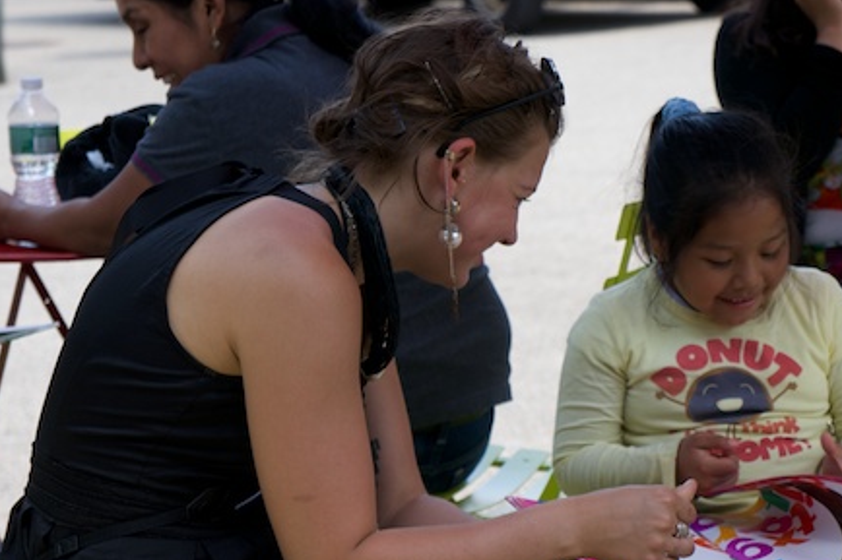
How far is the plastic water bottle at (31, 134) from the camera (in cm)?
379.7
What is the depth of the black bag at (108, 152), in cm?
355.3
